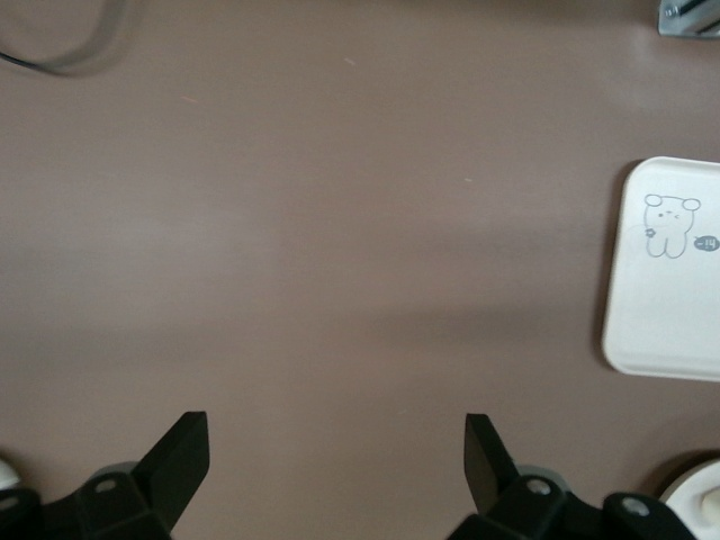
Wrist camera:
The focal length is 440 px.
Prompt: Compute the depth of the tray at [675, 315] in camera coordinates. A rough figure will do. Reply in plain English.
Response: From where the picture was taken, the tray at [675, 315] is about 45cm away.

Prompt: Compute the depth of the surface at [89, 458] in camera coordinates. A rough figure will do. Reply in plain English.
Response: From where the picture was taken, the surface at [89, 458] is about 42cm away.

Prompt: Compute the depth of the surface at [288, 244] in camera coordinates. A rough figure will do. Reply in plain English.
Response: From where the picture was taken, the surface at [288, 244] is about 42cm away.

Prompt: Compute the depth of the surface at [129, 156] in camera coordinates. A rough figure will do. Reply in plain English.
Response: From where the picture was taken, the surface at [129, 156] is about 41cm away.

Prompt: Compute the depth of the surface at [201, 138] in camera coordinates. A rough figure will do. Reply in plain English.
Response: From where the picture was taken, the surface at [201, 138] is about 41cm away.

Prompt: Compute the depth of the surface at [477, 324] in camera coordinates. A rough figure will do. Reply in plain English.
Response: From where the picture was taken, the surface at [477, 324] is about 44cm away.

